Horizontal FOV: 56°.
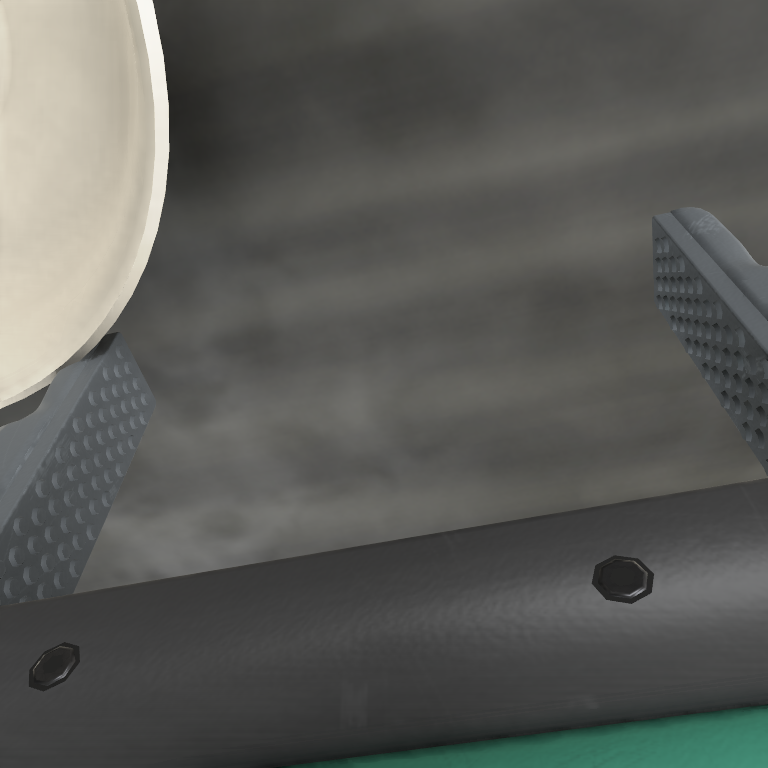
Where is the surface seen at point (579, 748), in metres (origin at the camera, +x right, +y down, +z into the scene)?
(0.013, 0.024, 0.048)

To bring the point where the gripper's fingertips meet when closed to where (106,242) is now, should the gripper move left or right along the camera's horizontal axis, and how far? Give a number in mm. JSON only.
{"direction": "left", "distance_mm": 57}

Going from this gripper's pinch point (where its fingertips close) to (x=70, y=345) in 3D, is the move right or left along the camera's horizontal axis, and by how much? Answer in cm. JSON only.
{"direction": "left", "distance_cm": 6.2}

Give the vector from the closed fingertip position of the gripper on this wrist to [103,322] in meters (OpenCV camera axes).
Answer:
(-0.054, 0.003, -0.015)

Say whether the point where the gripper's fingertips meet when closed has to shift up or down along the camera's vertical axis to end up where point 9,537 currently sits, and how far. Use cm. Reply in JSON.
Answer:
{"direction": "down", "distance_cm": 3.7}

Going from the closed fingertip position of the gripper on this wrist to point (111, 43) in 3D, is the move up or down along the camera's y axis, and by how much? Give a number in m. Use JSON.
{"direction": "up", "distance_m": 0.052}

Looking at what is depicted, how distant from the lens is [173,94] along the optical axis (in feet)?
0.53

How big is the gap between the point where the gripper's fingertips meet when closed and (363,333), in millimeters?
47

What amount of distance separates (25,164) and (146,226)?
2.17 inches

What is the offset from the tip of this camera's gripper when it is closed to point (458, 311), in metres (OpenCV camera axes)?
(0.020, -0.005, 0.042)

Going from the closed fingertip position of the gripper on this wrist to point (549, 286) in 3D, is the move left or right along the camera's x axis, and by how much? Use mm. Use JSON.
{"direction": "right", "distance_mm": 44}

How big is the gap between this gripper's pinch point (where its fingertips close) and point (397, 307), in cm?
4.2

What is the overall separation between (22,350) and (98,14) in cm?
6.9

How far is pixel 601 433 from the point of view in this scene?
0.716ft

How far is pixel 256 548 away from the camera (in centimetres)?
24.7

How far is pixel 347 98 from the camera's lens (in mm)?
163

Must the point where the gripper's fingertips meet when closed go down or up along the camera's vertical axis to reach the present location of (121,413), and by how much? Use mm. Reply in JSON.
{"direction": "down", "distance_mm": 20}

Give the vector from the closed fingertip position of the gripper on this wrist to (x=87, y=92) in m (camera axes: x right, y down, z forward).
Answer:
(-0.061, -0.046, -0.004)

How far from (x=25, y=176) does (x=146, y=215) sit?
5.6cm

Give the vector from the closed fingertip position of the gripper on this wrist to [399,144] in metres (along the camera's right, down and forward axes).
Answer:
(0.004, -0.042, 0.017)
